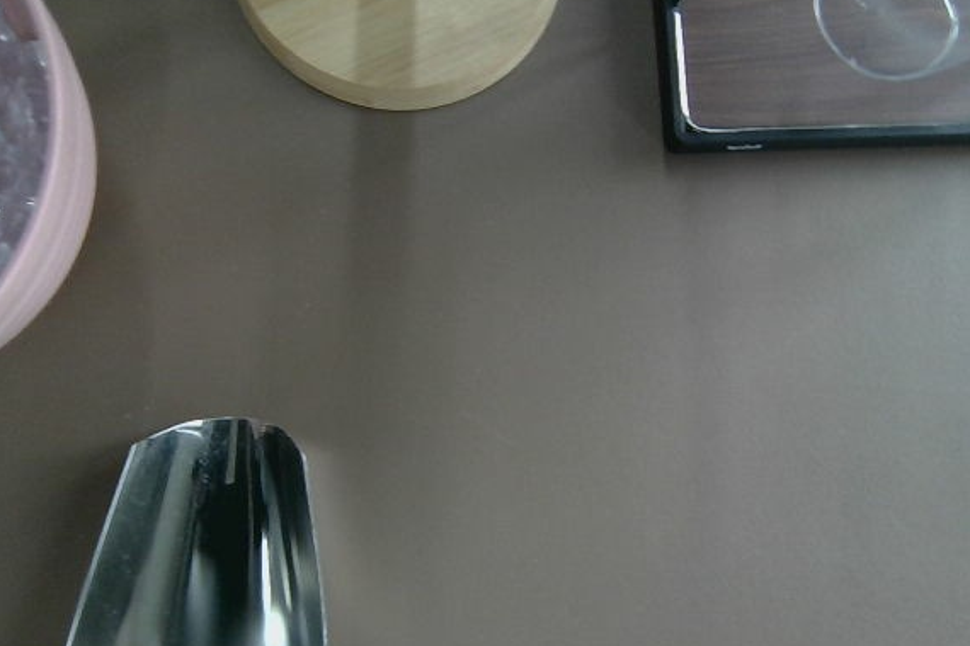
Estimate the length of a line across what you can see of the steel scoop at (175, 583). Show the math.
Real size ≈ 8.7 cm
Endpoints: (85, 583), (319, 583)
Size in the image = 319 - 85 = 234 px
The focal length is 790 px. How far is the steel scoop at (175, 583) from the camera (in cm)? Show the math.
Depth = focal length · real size / size in the image = 790 · 8.7 / 234 = 29.4 cm
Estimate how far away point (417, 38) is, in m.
0.346
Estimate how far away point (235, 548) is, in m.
0.309
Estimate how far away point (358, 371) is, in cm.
34.1
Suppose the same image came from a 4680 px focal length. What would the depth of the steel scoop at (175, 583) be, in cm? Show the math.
Depth = focal length · real size / size in the image = 4680 · 8.7 / 234 = 174.0 cm
